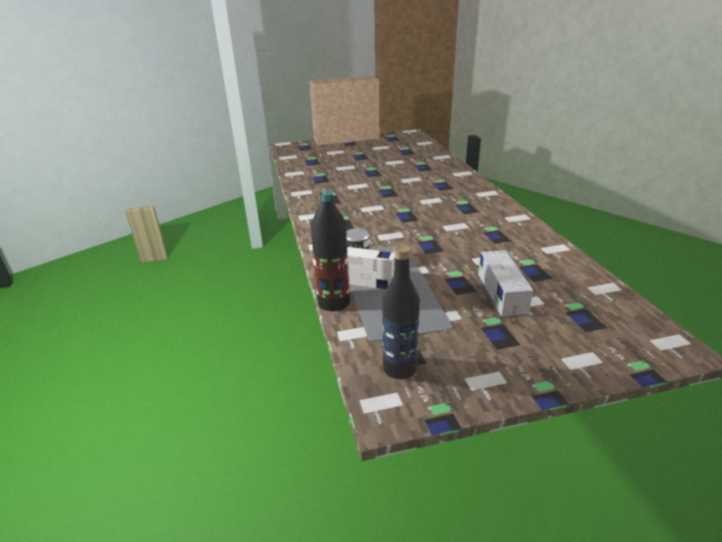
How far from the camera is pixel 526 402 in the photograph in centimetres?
98.0

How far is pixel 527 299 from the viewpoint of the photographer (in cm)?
120.4

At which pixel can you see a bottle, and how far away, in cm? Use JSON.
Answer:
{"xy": [330, 255], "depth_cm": 117.4}

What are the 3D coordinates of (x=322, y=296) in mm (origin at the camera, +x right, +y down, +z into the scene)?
(-98, 66, 1246)

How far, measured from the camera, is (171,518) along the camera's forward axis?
154.4 centimetres

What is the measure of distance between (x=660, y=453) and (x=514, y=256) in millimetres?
923

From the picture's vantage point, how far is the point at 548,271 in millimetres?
1399

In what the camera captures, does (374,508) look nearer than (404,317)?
No

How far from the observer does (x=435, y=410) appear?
3.177 ft

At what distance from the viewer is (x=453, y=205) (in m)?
1.809

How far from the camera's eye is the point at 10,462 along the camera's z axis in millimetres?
1742

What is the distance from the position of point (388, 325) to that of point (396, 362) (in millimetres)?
93

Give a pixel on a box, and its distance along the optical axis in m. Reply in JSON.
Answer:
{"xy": [370, 267], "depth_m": 1.315}

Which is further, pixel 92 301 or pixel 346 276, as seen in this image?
pixel 92 301

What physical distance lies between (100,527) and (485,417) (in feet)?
4.316

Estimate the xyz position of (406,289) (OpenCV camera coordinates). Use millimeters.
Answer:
(89, 36, 944)

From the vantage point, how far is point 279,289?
265.6 cm

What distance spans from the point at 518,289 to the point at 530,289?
28 millimetres

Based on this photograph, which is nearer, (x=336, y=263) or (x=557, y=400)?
(x=557, y=400)
